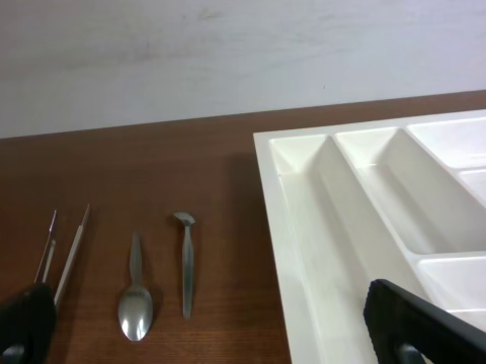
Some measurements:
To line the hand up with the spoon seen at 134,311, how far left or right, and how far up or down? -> 2.4 inches to the left and 5.3 inches down.
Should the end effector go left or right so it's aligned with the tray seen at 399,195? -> Right, that's it.
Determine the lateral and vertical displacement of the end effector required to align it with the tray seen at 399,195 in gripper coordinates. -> To line the gripper up with the tray seen at 399,195 in its own frame, it should move 8.2 inches to the right and 4.0 inches down.
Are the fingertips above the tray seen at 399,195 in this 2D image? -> No.
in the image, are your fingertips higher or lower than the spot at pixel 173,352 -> In the image, the fingertips appear higher than the spot at pixel 173,352.
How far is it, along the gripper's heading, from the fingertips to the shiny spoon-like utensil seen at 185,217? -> Approx. 9.7 inches.
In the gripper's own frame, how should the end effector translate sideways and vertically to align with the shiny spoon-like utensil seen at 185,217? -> Shift 1.2 inches to the left and 5.0 inches down.
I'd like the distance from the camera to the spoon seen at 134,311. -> It's roughly 10.2 inches from the lens.
